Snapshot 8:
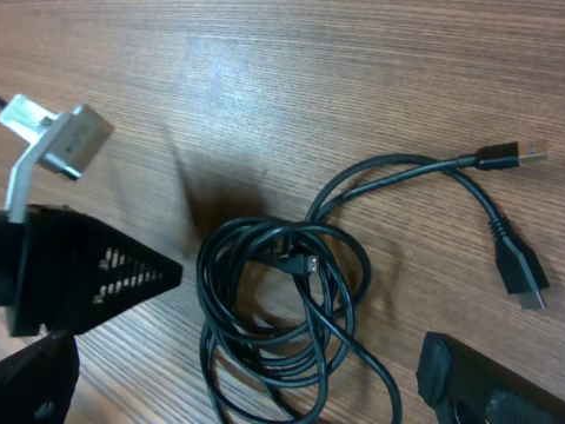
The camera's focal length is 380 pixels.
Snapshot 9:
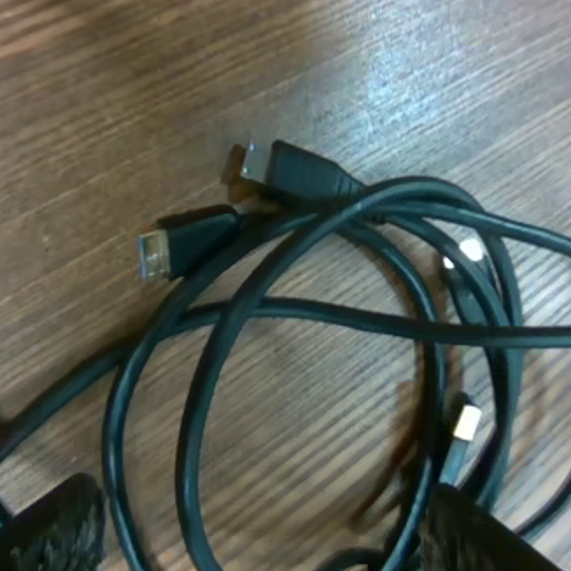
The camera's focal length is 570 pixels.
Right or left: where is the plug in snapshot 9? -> left
